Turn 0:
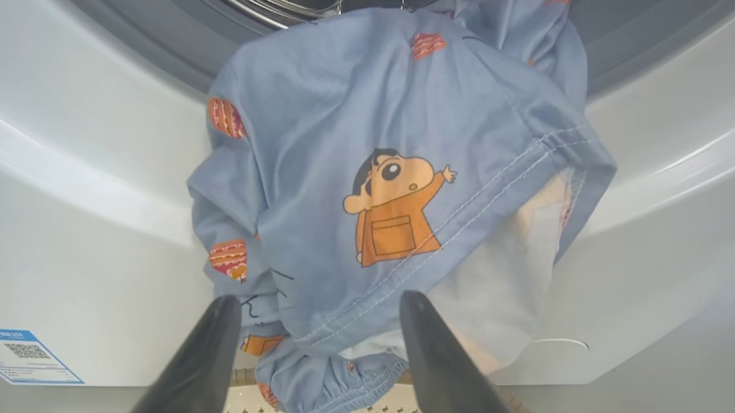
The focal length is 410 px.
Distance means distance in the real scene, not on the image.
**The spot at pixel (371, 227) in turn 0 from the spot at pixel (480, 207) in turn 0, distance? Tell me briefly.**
About 4.4 centimetres apart.

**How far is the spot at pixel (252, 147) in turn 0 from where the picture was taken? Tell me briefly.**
It's 16.8 centimetres away.

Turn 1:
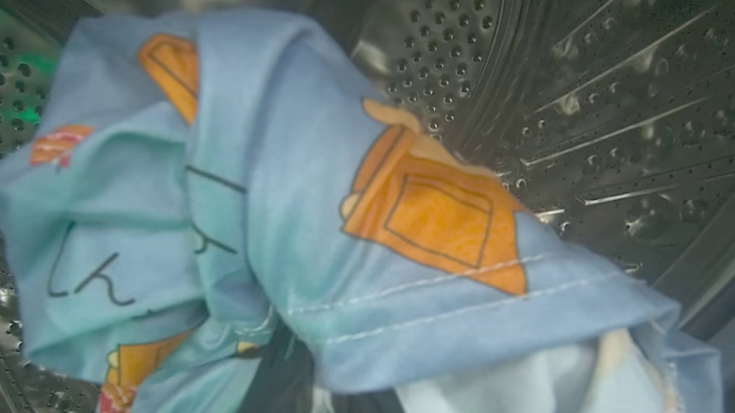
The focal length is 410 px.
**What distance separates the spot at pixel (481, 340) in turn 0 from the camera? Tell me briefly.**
Roughly 19.2 centimetres from the viewpoint.

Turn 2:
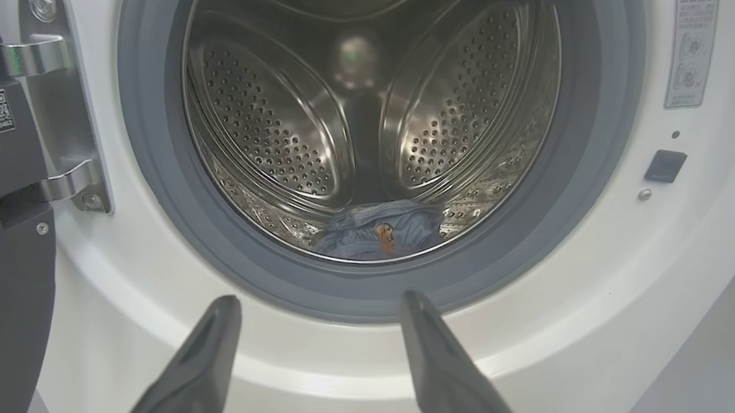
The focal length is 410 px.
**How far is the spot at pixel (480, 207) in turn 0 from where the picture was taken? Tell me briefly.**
Estimated at 16.9 centimetres.

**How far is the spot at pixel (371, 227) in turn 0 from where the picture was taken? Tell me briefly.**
Depth: 17.0 centimetres.

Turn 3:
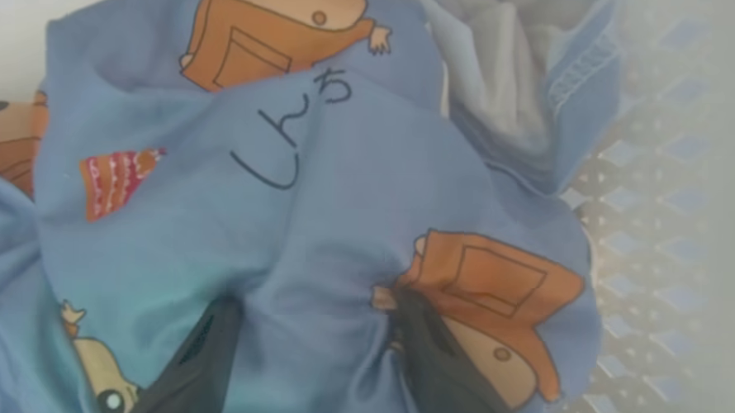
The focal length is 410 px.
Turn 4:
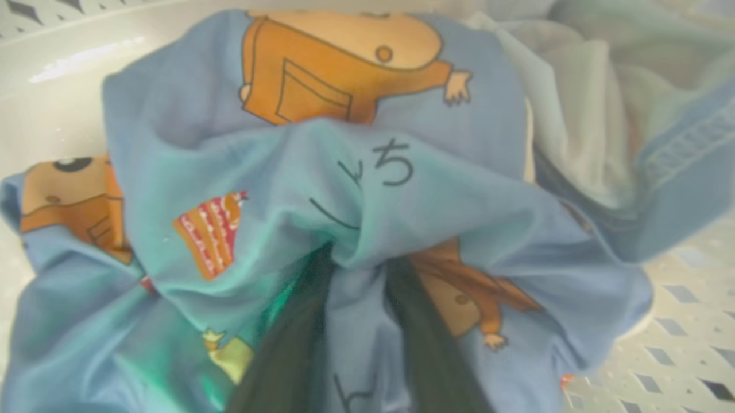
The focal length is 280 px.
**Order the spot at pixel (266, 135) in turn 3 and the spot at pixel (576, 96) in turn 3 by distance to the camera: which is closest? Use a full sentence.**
The spot at pixel (266, 135) in turn 3 is closer to the camera.

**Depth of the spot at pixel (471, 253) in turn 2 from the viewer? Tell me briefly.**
I'd say 36.6 centimetres.

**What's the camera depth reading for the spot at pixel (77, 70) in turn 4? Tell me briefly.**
About 8.7 centimetres from the camera.

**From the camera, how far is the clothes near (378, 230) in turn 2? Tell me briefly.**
Roughly 52.7 centimetres from the viewpoint.

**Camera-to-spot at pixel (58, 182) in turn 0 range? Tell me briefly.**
Roughly 18.7 centimetres from the viewpoint.

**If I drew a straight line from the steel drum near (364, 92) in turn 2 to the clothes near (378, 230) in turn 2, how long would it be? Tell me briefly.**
Roughly 22.2 centimetres.

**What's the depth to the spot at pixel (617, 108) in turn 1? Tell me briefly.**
Roughly 27.8 centimetres.

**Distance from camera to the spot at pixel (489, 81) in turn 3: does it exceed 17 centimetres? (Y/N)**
N

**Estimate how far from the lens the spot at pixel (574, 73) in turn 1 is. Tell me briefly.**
I'd estimate 30.9 centimetres.

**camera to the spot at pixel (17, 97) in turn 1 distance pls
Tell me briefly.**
It's roughly 27.9 centimetres from the lens.

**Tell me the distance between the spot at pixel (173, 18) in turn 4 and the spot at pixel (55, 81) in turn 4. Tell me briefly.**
roughly 4.6 centimetres

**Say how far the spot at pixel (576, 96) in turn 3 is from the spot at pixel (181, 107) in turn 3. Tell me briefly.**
It comes to 10.0 centimetres.

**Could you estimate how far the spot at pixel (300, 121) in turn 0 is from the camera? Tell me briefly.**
Maybe 17.3 centimetres.

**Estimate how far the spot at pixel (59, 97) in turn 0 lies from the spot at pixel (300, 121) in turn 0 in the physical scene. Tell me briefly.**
Looks like 11.2 centimetres.

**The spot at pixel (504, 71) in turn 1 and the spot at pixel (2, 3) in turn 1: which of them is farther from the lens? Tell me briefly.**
It would be the spot at pixel (504, 71) in turn 1.

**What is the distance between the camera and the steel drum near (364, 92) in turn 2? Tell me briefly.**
The depth is 62.2 centimetres.

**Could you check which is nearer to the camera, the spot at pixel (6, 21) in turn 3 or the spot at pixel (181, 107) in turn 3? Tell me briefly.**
It's the spot at pixel (181, 107) in turn 3.

